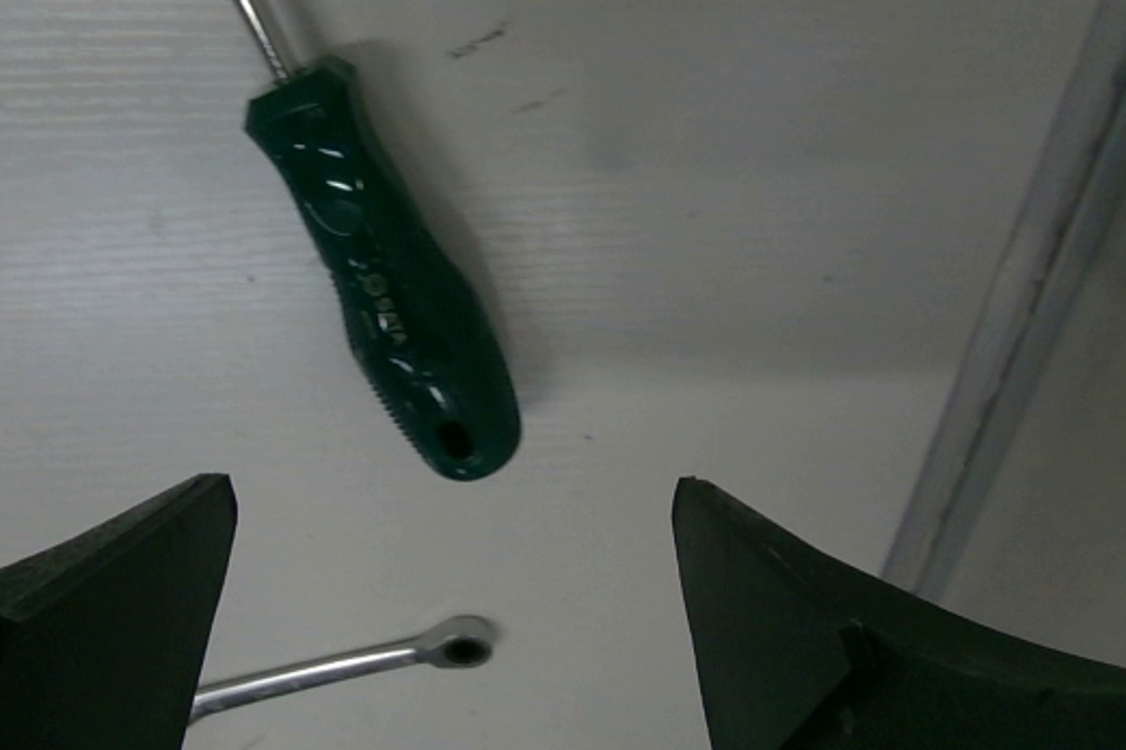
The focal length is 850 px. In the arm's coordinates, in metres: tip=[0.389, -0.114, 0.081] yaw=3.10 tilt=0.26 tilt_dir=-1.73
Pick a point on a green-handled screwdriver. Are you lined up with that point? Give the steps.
Green-handled screwdriver: at (387, 329)
Where the gripper would land: (450, 373)
Gap right in the picture ≈ -0.012 m
Gap up in the picture ≈ 0.010 m
Picture right, in the arm's axes = (cos(yaw), sin(yaw)) = (cos(3.10), sin(3.10)) = (-0.999, 0.042)
Picture up, in the arm's axes = (-sin(yaw), cos(yaw)) = (-0.042, -0.999)
Move = gap right × picture right + gap up × picture up = -0.012 × (-0.999, 0.042) + 0.010 × (-0.042, -0.999) = (0.012, -0.010) m
Goal = tip + move = (0.389, -0.114) + (0.012, -0.010) = (0.401, -0.124) m
Distance to move = √(0.012² + (-0.010)²) = 0.016 m
Lined up (within 0.02 m)? 0.016 < 0.02, so yes
